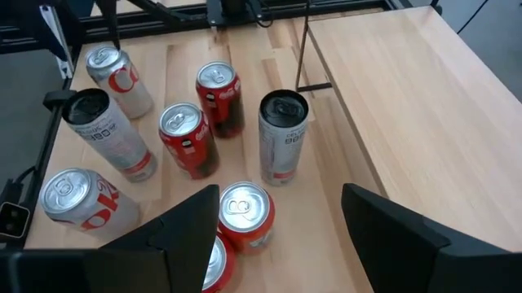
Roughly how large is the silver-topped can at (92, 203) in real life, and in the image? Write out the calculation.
Real size ≈ 12.9 cm
Endpoints: (45, 185), (138, 221)
Size in pixels = √((138 − 45)² + (221 − 185)²) = 100 px
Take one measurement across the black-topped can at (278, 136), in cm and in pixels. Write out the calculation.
Real size ≈ 5.2 cm
Endpoints: (259, 134), (303, 140)
Size in pixels = √((303 − 259)² + (140 − 134)²) = 44 px
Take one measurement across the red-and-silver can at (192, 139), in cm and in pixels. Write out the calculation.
Real size ≈ 5.9 cm
Endpoints: (169, 151), (210, 130)
Size in pixels = √((210 − 169)² + (151 − 130)²) = 46 px
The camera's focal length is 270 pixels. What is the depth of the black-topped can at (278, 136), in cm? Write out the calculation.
Distance from the camera = focal length × real size ÷ size in pixels = 270 × 5.2 ÷ 44 = 31.9 cm
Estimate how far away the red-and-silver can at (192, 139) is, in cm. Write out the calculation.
Distance from the camera = focal length × real size ÷ size in pixels = 270 × 5.9 ÷ 46 = 34.6 cm
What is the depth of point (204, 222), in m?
0.083
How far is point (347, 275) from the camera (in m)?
0.347
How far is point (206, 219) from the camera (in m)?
0.086
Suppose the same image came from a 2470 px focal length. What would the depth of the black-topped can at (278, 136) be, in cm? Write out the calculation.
Distance from the camera = focal length × real size ÷ size in pixels = 2470 × 5.2 ÷ 44 = 291.9 cm
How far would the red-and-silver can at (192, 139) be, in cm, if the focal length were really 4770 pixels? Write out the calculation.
Distance from the camera = focal length × real size ÷ size in pixels = 4770 × 5.9 ÷ 46 = 611.8 cm
